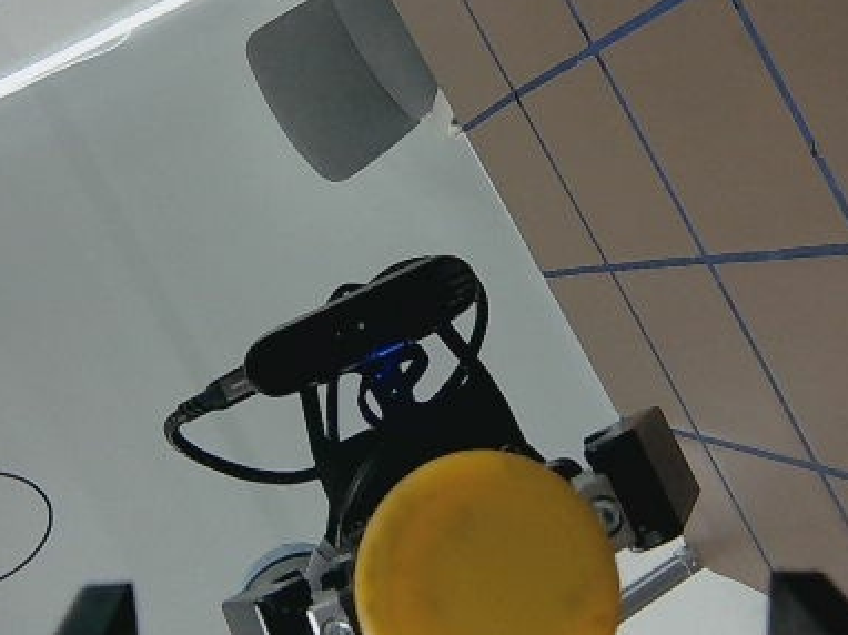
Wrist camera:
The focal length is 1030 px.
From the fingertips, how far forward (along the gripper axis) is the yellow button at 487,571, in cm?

1.0 cm

